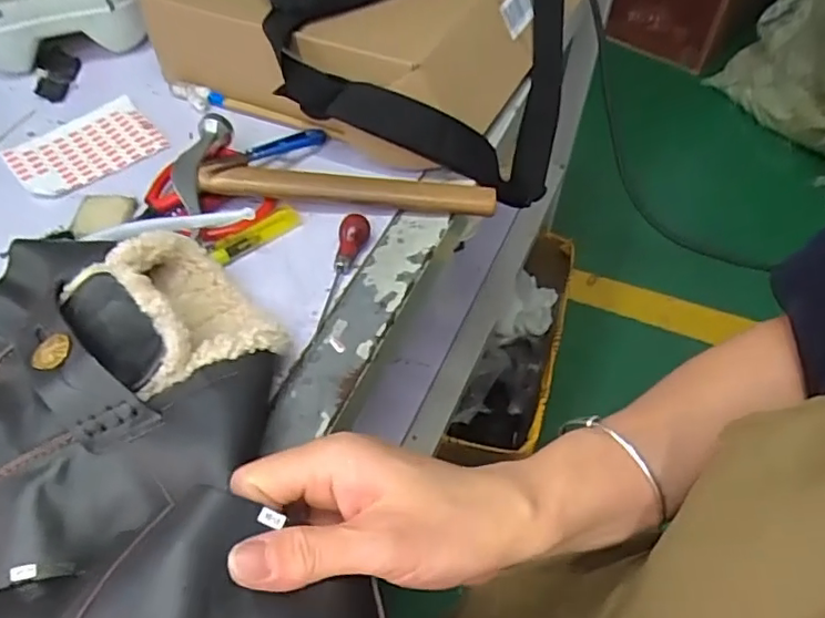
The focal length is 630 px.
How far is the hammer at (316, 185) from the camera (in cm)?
47.2
